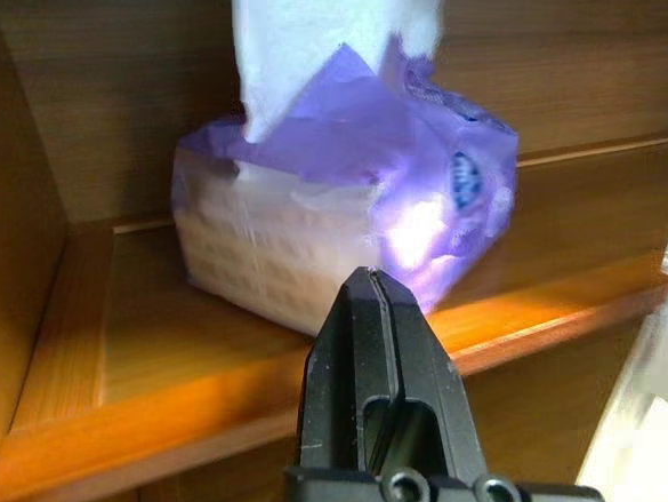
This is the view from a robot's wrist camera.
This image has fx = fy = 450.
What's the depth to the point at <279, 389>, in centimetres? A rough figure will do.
About 13cm.
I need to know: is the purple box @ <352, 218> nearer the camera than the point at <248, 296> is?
Yes.
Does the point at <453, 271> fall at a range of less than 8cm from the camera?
No.
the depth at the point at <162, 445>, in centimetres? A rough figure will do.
About 12cm.
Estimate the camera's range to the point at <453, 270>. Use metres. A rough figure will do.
About 0.17m.
